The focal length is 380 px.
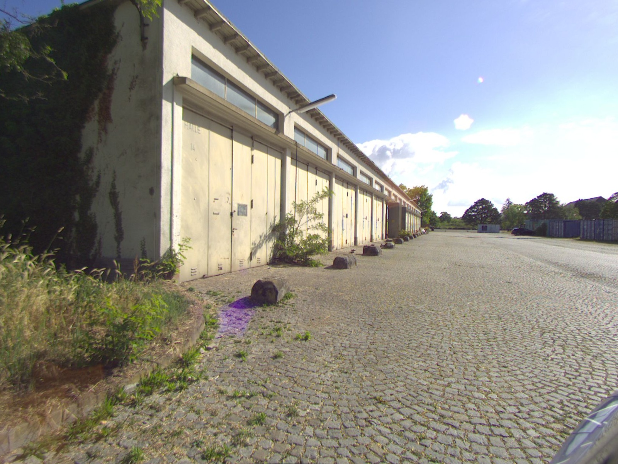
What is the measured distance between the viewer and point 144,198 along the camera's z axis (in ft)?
23.5

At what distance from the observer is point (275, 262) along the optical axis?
1227 centimetres

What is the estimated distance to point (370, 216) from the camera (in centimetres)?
2966

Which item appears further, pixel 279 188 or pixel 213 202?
pixel 279 188

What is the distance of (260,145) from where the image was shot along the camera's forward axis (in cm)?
1126

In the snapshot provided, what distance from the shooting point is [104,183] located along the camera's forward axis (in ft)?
24.5

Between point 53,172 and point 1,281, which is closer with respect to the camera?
point 1,281

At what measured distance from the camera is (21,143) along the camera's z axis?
758cm

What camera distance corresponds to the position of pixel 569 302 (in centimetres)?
781

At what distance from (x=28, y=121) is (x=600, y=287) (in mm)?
14159

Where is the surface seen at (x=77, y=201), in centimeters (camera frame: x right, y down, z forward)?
(-480, -60, 768)

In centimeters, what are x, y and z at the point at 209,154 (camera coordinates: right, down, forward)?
(-230, -172, 871)

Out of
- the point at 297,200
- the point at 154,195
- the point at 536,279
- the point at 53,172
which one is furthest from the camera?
the point at 297,200

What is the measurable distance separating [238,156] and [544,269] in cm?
1195

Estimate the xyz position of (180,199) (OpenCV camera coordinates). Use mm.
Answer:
(-2585, -618, 7535)

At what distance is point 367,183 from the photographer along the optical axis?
25.5 metres

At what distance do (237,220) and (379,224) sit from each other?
82.3ft

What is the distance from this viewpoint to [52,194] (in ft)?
25.6

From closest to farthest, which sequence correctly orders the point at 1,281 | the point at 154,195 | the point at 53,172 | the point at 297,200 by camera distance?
the point at 1,281, the point at 154,195, the point at 53,172, the point at 297,200

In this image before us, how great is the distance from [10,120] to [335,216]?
14.0m

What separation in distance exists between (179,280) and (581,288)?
9590 millimetres

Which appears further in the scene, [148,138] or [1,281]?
[148,138]

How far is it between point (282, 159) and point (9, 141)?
739 cm
